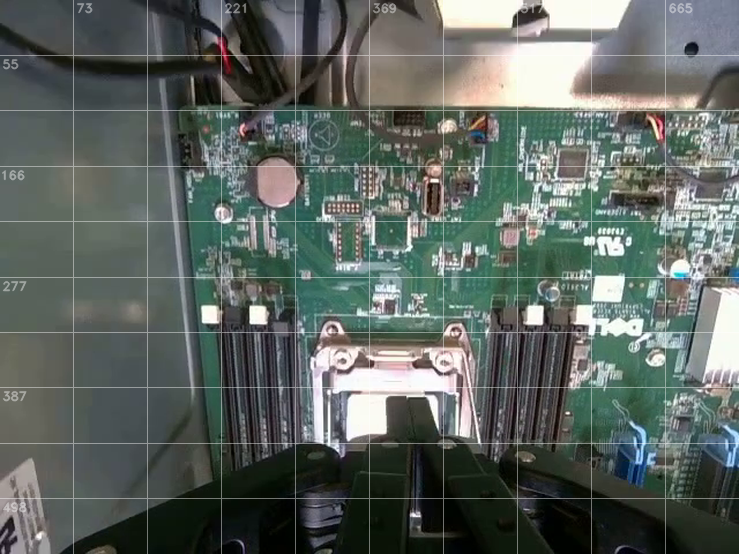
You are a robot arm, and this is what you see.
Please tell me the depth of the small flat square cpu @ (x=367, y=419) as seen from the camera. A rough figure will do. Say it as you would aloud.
twenty-one centimetres
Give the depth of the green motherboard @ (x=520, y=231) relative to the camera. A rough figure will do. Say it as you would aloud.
nineteen centimetres
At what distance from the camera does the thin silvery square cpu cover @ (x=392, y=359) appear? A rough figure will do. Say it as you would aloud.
twenty centimetres
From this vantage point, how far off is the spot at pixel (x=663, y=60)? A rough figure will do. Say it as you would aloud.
nineteen centimetres
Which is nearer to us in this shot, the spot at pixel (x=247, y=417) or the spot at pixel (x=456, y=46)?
the spot at pixel (x=456, y=46)
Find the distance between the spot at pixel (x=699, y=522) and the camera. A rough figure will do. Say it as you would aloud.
eight centimetres
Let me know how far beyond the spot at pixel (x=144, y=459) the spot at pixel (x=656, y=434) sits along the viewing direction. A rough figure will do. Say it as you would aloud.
five centimetres
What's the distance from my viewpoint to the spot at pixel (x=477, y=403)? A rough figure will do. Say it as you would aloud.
twenty-one centimetres
